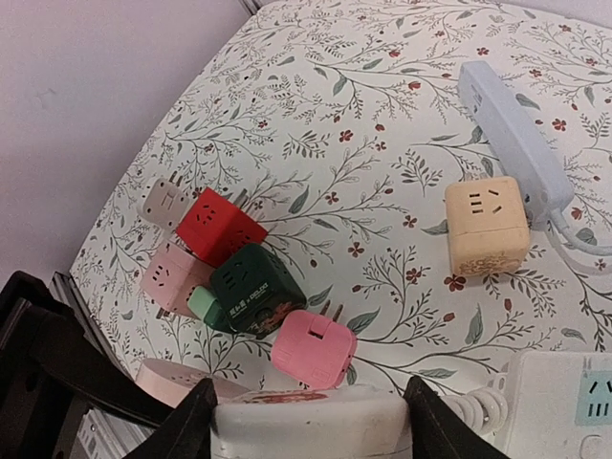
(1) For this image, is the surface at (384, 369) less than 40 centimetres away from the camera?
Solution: yes
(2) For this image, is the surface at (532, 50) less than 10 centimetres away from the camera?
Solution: no
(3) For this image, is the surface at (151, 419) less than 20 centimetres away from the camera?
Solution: yes
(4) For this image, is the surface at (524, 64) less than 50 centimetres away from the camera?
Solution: yes
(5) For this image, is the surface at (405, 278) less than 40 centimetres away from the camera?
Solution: yes
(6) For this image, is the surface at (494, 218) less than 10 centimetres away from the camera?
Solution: no
